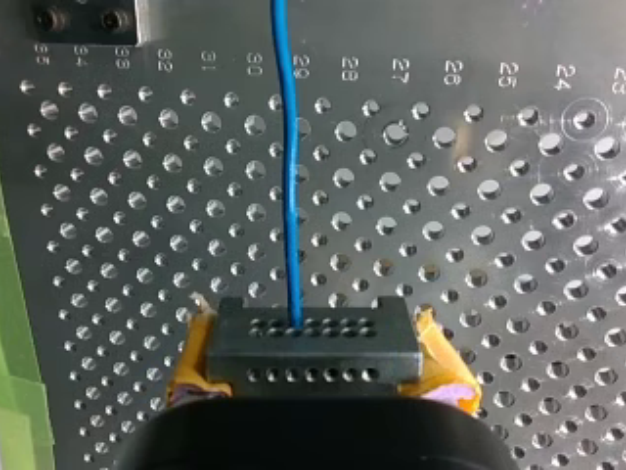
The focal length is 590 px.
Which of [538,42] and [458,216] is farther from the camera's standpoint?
[458,216]

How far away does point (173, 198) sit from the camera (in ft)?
0.918

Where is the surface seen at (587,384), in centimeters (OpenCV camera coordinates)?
(12.3, 6.7, 26.5)

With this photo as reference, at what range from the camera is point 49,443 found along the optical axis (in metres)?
0.362

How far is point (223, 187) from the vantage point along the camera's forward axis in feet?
0.883

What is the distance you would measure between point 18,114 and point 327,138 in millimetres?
150

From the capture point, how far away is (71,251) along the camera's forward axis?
0.303 metres

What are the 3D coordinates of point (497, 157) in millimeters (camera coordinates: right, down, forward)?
(73, -31, 237)

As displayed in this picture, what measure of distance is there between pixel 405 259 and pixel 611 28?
0.381 feet

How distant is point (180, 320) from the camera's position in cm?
30.4

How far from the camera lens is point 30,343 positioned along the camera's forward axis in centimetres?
33.4

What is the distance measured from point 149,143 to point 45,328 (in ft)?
0.433

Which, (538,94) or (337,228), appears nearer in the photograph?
(538,94)

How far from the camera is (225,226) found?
27.6 centimetres

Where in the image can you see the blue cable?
[292,165]

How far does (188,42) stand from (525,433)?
235 mm

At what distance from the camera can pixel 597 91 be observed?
0.724 feet

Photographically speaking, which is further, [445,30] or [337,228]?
[337,228]
